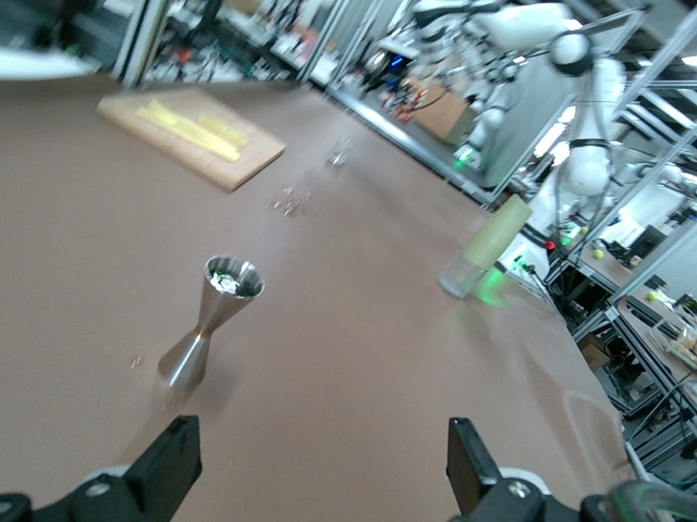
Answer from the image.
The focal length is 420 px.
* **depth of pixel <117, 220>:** 478 millimeters
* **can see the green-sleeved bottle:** yes
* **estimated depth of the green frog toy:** not in this picture
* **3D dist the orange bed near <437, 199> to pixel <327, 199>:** no orange bed in view
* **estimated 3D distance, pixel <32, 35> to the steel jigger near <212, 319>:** 673 millimeters
